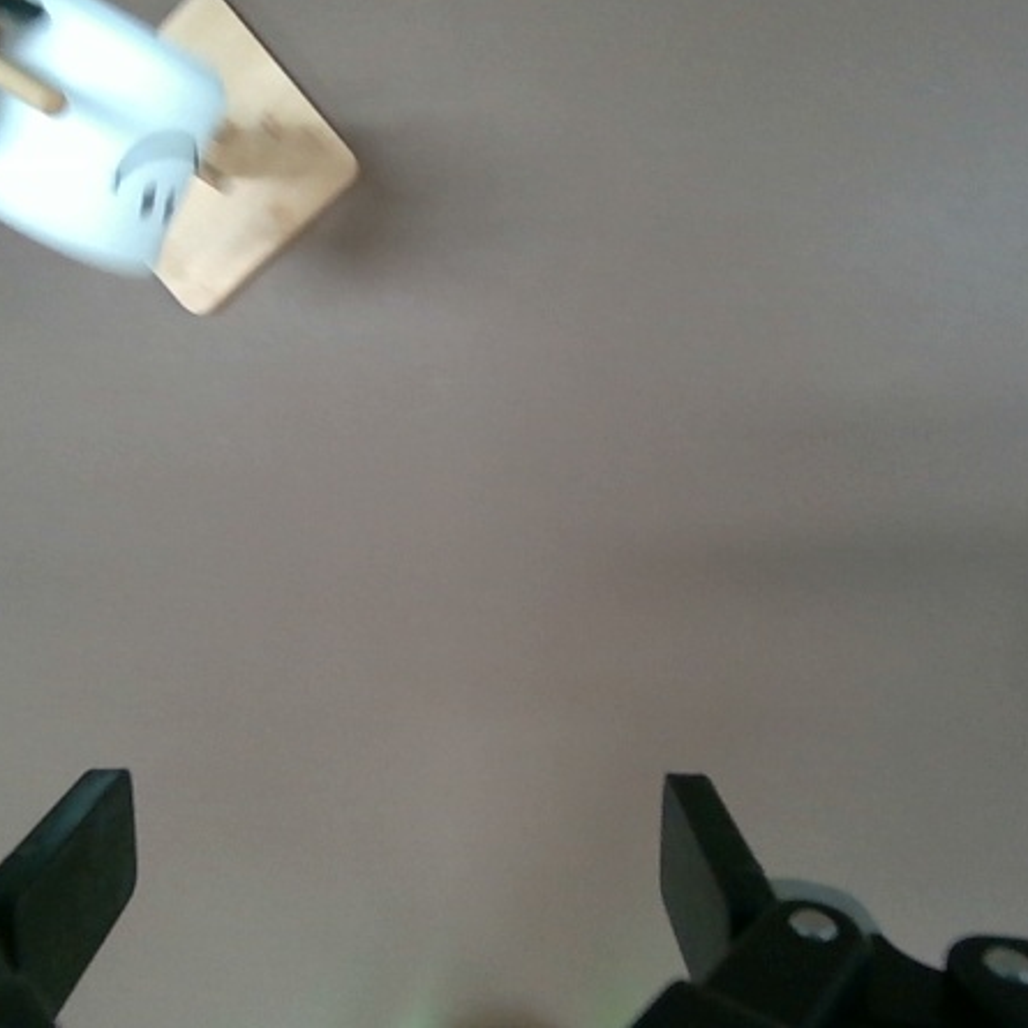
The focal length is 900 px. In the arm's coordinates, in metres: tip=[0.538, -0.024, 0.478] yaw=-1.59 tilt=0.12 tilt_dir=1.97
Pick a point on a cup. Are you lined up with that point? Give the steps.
Cup: at (91, 179)
Where the gripper would land: (516, 477)
Offset right in the image ≈ -0.151 m
Offset up in the image ≈ 0.156 m
Image right, in the arm's axes = (cos(yaw), sin(yaw)) = (cos(-1.59), sin(-1.59)) = (-0.019, -1.000)
Image up, in the arm's axes = (-sin(yaw), cos(yaw)) = (1.000, -0.019)
Move = offset right × image right + offset up × image up = -0.151 × (-0.019, -1.000) + 0.156 × (1.000, -0.019) = (0.159, 0.148) m
New position = tip + move = (0.538, -0.024) + (0.159, 0.148) = (0.697, 0.124) m
Length of the move = √(0.159² + 0.148²) = 0.217 m
Lined up (within 0.02 m)? 0.217 ≥ 0.02, so no
